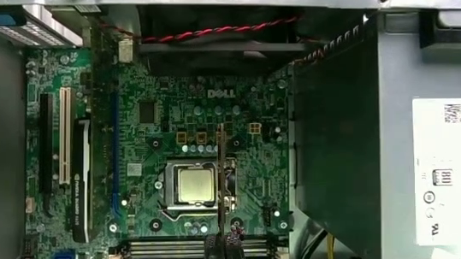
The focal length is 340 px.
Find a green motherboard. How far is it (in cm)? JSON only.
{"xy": [135, 177], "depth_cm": 31.4}
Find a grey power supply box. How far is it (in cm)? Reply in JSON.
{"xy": [386, 104], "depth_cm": 18.0}
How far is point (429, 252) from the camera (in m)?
0.178
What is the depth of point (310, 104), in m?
0.284
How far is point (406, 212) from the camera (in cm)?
17.8
